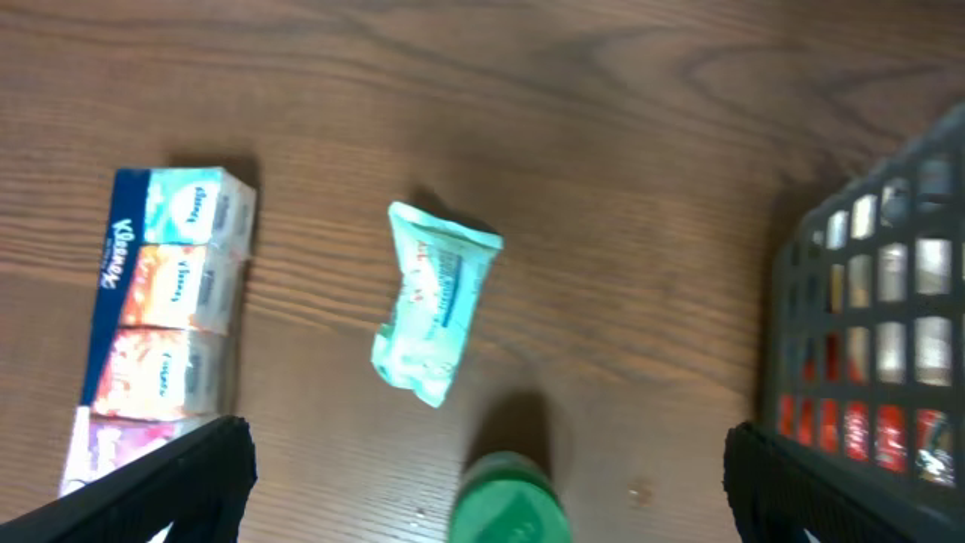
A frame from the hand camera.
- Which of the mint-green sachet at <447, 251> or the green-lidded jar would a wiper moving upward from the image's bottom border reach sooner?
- the green-lidded jar
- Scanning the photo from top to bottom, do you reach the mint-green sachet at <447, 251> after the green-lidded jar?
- no
